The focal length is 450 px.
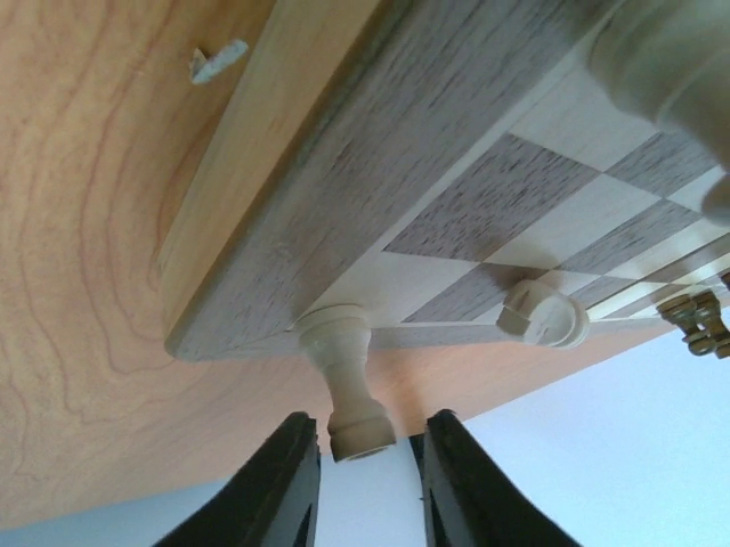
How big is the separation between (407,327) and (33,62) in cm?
9.8

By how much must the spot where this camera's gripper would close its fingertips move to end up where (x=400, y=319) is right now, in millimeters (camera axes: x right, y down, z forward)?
(8, -21, 23)

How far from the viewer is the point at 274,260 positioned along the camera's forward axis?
7.4cm

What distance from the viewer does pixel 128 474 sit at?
319 mm

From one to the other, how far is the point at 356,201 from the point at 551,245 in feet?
0.192

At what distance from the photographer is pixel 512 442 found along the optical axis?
658 mm

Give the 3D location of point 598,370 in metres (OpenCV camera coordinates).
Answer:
(0.300, 0.127, 0.572)

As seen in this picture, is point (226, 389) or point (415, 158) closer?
point (415, 158)

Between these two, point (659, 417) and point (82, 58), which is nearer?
point (82, 58)

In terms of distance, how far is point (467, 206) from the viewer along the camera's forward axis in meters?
0.077

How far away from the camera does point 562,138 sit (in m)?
0.067

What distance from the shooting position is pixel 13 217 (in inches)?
3.20

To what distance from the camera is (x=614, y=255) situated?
0.124 metres

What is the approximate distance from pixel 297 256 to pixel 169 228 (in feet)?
0.128

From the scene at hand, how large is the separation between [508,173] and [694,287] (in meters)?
0.176

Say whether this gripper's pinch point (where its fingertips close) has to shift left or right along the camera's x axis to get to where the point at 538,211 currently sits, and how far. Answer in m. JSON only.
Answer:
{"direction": "right", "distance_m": 0.033}

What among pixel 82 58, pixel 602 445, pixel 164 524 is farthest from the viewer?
pixel 602 445

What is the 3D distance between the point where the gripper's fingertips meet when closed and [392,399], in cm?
27.9

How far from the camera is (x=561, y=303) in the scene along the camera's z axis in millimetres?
114

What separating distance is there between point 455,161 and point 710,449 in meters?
0.589

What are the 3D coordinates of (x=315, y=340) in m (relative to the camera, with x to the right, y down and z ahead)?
(-0.011, 0.015, 0.097)

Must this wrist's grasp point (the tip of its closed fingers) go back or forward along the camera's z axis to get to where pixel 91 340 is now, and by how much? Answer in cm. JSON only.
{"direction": "forward", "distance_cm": 3.6}

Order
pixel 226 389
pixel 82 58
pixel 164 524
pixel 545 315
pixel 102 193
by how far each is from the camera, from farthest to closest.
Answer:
pixel 164 524
pixel 226 389
pixel 545 315
pixel 102 193
pixel 82 58

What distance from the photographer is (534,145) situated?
0.219 feet

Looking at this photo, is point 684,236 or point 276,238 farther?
point 684,236

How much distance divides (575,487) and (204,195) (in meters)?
0.662

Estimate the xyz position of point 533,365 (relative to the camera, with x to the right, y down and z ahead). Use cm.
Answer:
(16.0, 8.9, 42.6)
